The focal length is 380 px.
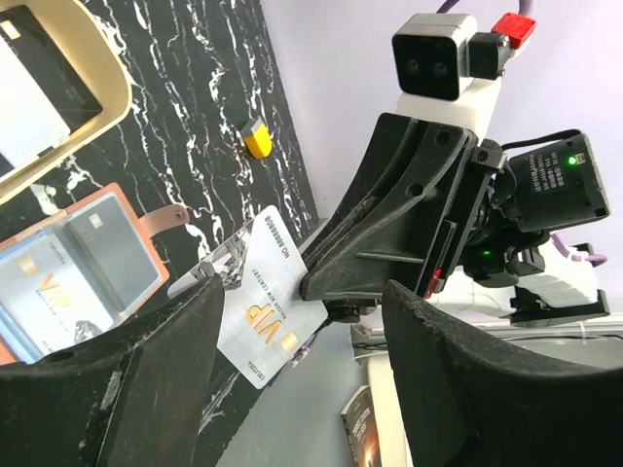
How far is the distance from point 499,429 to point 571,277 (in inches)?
17.21

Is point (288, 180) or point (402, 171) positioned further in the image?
point (288, 180)

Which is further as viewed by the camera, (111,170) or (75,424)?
(111,170)

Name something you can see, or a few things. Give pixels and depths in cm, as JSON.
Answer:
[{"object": "tan oval tray", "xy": [117, 83], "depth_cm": 31.7}]

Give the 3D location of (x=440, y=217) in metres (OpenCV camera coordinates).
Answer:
(0.076, -0.010, 0.213)

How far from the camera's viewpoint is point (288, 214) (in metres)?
0.666

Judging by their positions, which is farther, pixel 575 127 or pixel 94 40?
pixel 575 127

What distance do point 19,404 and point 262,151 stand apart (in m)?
0.544

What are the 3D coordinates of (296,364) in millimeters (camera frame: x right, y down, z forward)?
(-13, 203, 603)

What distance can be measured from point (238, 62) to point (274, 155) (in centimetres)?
15.2

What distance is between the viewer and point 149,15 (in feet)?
1.362

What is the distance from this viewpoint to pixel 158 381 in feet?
0.284

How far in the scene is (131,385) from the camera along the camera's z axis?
0.240 ft

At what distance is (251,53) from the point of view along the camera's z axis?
62.7cm

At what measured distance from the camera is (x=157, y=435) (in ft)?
0.281

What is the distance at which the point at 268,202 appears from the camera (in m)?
0.603

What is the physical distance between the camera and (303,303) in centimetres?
18.9

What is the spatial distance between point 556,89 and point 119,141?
0.663 m
